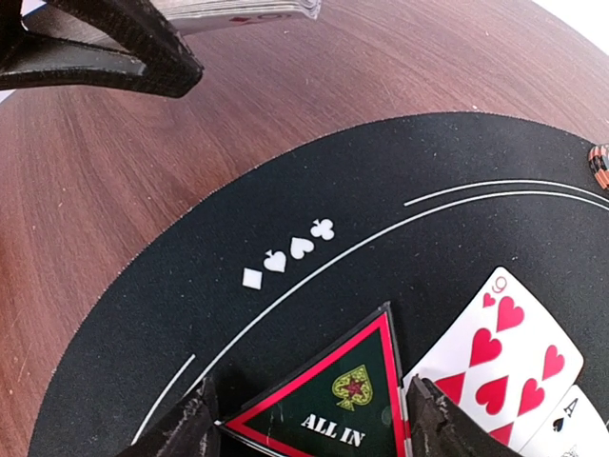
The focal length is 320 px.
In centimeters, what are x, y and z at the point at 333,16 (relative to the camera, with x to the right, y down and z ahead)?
(1.8, -15.2, 20.2)

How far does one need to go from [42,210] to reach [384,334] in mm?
173

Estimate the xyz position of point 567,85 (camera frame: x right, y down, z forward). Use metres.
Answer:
(0.204, -0.111, 0.181)

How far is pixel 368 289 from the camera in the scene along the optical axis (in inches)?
4.41

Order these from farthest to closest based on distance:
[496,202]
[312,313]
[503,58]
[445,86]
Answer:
1. [503,58]
2. [445,86]
3. [496,202]
4. [312,313]

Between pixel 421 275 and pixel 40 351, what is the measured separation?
0.163 metres

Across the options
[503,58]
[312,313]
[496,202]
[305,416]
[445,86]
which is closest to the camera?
[305,416]

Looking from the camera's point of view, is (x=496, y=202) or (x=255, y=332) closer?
(x=255, y=332)

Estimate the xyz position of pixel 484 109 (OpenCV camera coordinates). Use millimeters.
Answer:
(101, -67, 160)

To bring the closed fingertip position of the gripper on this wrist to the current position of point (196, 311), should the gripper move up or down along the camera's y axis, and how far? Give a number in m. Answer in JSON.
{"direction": "up", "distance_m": 0.024}

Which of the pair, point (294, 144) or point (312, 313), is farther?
point (294, 144)

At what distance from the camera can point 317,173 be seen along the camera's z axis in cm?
13.4

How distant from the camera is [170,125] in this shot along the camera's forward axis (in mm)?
152

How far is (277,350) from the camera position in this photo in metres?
0.102

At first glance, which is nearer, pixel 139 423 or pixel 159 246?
pixel 139 423

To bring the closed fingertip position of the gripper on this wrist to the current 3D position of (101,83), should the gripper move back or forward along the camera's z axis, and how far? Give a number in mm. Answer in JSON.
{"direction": "back", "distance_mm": 18}

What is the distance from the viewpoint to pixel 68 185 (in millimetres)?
137

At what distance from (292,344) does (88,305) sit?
8.6 cm

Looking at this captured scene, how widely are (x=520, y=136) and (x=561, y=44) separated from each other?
0.197m

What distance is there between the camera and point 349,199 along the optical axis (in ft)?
0.422

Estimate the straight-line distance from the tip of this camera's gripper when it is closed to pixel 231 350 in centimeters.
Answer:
3.2

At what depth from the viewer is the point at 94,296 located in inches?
4.38

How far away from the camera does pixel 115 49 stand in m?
0.072

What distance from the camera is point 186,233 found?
122mm

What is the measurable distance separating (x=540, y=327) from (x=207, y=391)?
0.125 metres

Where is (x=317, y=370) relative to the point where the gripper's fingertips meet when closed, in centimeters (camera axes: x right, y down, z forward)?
(0.1, -1.0, 0.0)

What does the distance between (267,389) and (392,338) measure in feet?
0.142
